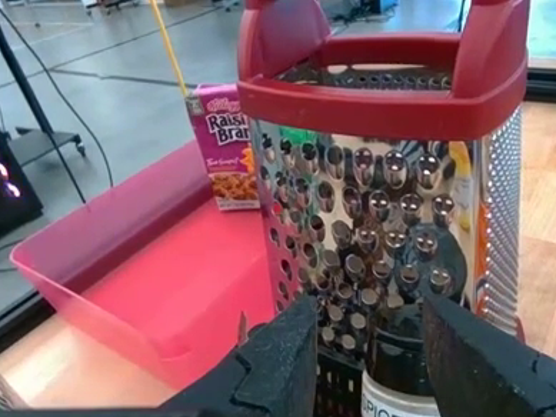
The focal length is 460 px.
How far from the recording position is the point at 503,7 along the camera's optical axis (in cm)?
14.6

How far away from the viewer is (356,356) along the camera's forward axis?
0.235 metres

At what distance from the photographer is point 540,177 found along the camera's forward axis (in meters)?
0.440

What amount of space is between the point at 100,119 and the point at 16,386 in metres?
3.259

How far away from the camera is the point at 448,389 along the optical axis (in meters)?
0.084

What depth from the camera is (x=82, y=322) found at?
0.346 meters

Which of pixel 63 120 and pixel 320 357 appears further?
pixel 63 120

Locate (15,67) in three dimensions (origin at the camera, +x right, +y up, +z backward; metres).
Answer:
(-1.451, 0.778, -2.751)

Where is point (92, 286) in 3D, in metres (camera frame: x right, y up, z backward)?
(-0.160, -0.068, -0.416)

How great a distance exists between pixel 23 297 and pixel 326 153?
1.055ft

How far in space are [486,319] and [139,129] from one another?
307.4cm

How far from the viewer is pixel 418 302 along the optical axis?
0.198 meters

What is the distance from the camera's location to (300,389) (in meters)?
0.076

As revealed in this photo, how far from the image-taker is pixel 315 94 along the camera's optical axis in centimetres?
17.7

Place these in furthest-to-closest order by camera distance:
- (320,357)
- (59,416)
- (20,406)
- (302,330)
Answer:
(20,406), (320,357), (302,330), (59,416)

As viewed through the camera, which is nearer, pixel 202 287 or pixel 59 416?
pixel 59 416

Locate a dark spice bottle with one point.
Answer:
(406, 396)

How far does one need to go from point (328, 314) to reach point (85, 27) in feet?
20.238
